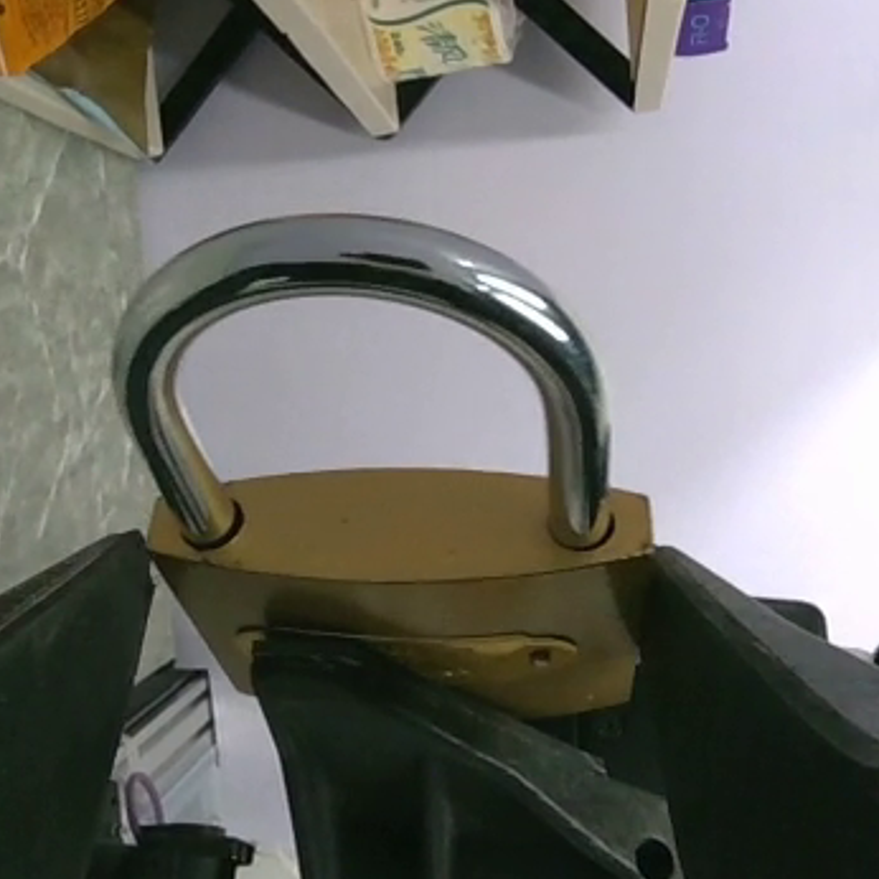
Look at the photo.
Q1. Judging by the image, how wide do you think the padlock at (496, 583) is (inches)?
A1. 2.1 inches

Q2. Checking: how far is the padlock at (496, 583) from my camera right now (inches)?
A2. 4.9 inches

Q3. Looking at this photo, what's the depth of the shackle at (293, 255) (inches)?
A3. 3.7 inches

